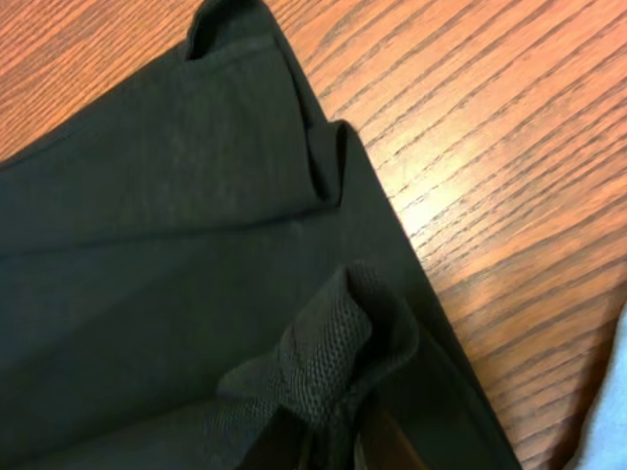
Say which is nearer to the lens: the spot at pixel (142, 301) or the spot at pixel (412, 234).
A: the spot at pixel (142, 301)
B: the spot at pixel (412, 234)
B
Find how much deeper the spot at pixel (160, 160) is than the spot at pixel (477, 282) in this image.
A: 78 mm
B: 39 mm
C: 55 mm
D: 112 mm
B
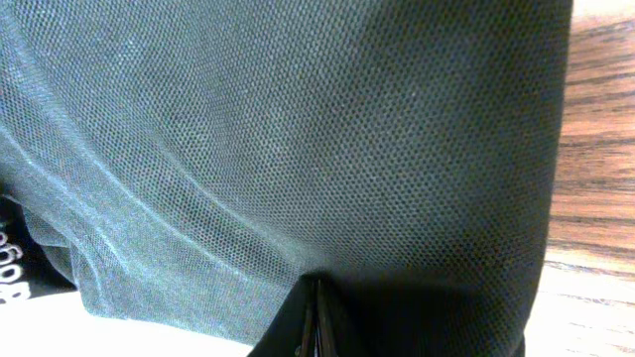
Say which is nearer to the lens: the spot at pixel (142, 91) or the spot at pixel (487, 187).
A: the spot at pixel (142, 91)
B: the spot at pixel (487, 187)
B
